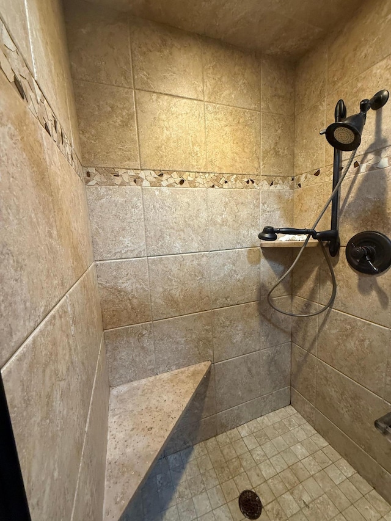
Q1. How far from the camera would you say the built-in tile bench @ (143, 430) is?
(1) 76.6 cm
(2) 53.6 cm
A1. (1) 76.6 cm

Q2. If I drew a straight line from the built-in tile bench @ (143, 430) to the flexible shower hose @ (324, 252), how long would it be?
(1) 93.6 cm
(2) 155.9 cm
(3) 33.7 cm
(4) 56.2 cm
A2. (1) 93.6 cm

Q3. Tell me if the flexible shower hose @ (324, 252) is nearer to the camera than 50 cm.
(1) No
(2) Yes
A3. (1) No

